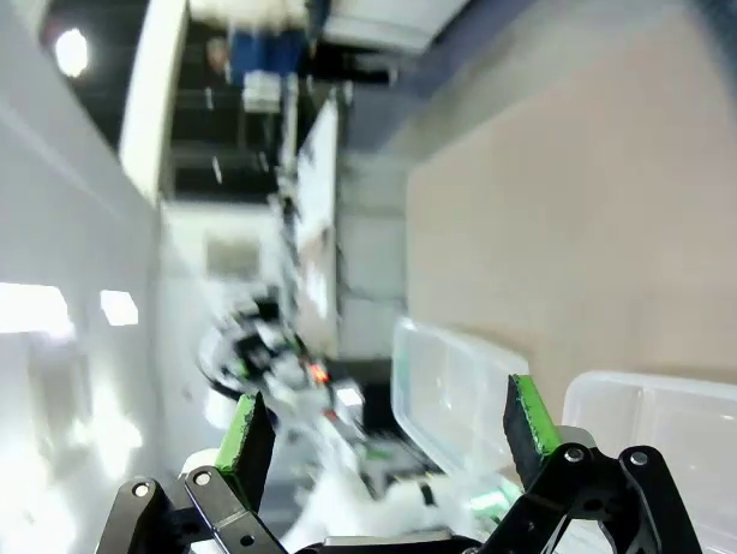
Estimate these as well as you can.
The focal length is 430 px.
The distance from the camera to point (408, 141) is 3.12 m.
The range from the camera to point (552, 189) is 0.55 m.
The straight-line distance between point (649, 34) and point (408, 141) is 2.85 m.
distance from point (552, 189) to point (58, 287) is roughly 2.64 m
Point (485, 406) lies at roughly 0.72 m from the camera.
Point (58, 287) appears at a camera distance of 2.14 m.
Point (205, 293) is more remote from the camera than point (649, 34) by 4.11 m.
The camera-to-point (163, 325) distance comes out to 4.34 m.
